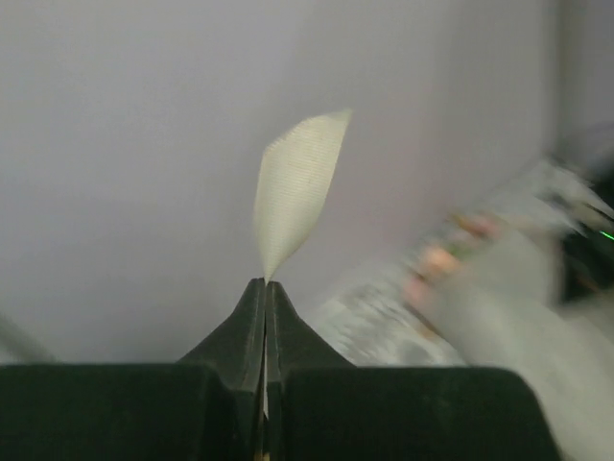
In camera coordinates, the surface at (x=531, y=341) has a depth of 684 mm.
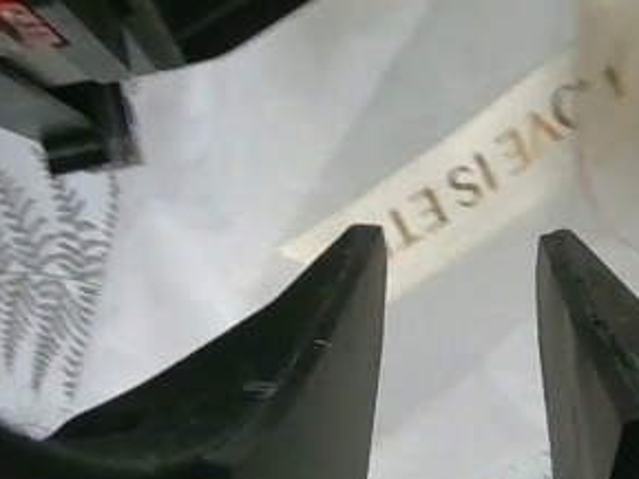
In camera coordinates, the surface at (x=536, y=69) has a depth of 220 mm.
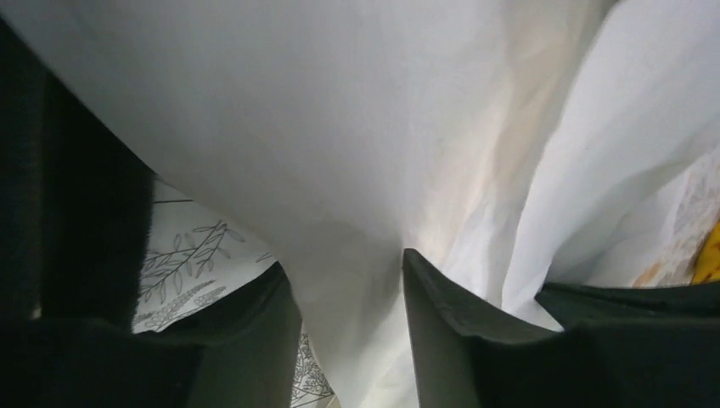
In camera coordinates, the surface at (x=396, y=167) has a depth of 160 mm.
